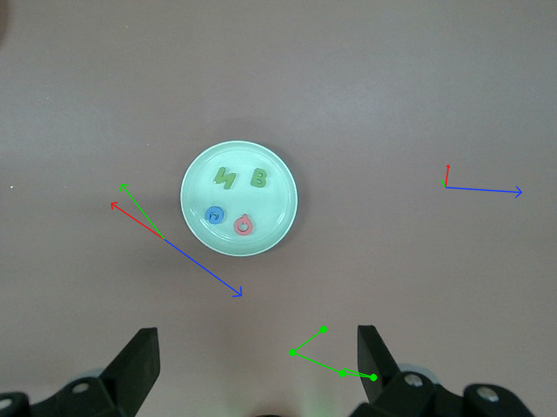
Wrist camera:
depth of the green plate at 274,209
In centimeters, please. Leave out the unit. 59.1
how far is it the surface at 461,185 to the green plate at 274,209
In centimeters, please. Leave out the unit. 32.6
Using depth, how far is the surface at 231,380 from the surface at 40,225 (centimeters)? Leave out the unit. 46.6
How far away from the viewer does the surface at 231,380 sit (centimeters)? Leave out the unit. 66.4
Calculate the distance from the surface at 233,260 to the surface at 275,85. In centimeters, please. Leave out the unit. 31.6
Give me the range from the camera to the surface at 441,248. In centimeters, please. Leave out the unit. 59.9
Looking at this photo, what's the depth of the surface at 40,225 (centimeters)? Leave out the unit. 61.6
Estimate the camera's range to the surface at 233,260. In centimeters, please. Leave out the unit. 61.7
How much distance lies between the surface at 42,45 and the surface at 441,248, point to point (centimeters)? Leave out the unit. 76.6
